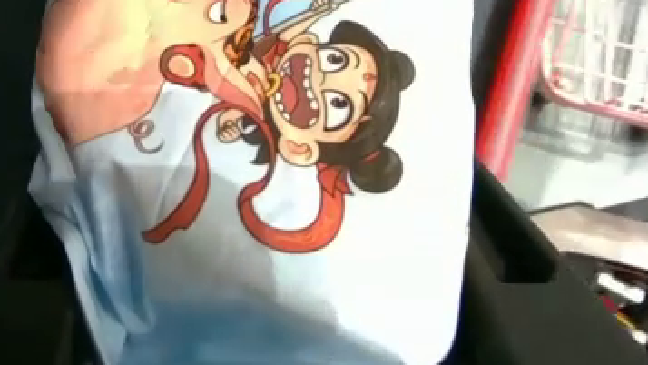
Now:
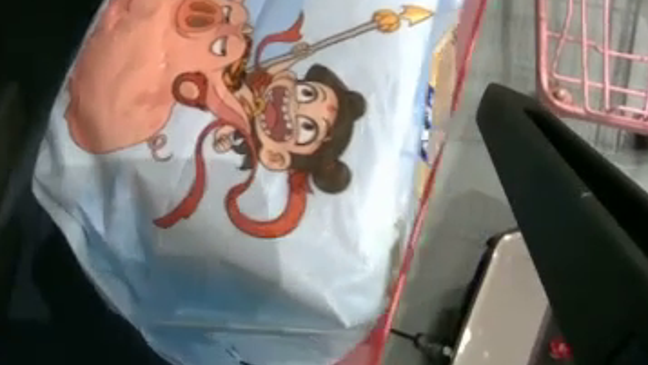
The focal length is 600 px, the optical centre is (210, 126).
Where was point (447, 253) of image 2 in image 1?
hidden
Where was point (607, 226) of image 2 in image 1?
on the gripper
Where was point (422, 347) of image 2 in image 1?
hidden
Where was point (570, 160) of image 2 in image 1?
on the gripper
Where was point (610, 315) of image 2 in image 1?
on the gripper
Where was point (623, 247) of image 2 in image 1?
on the gripper
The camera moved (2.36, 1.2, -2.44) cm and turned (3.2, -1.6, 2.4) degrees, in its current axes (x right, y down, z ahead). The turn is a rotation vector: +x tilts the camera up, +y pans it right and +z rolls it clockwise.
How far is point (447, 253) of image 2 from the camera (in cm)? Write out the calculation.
Match in image 1: hidden, so can't triangulate
Depth by eye ≈ 105.3 cm
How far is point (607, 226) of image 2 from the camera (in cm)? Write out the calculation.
Match in image 1: it moves with the camera, so can't triangulate
Depth by eye ≈ 8.4 cm
